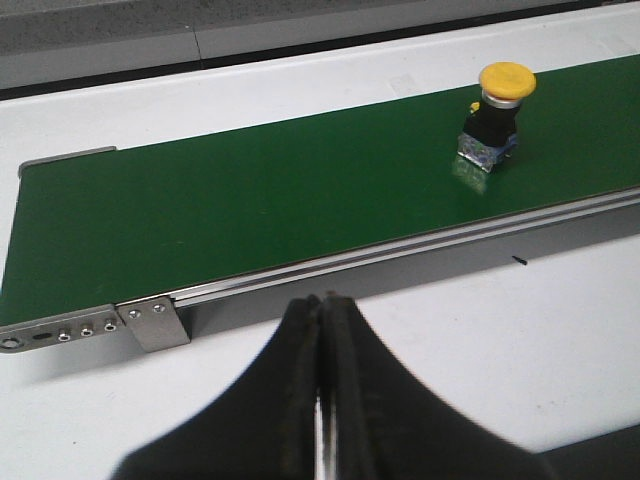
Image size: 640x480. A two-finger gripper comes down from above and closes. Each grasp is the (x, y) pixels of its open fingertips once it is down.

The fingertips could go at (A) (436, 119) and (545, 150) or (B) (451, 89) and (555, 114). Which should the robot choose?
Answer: B

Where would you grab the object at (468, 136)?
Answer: [[460, 98], [539, 118]]

